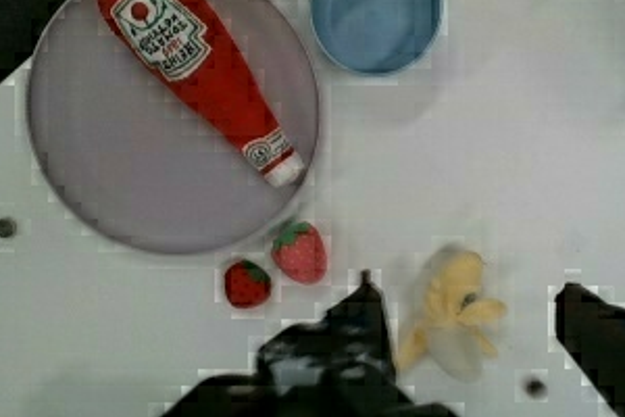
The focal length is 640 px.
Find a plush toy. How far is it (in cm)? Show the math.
Pixel: (451, 313)
Endpoints: (442, 368), (468, 248)
Apparent size = sqrt((468 - 442)^2 + (368 - 248)^2) = 123 px
Real size ≈ 10.9 cm
Depth = focal length * real size / apparent size = 640 * 10.9 / 123 = 56.7 cm
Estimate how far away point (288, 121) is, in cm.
55.0
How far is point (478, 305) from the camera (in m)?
0.573
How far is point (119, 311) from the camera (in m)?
0.573
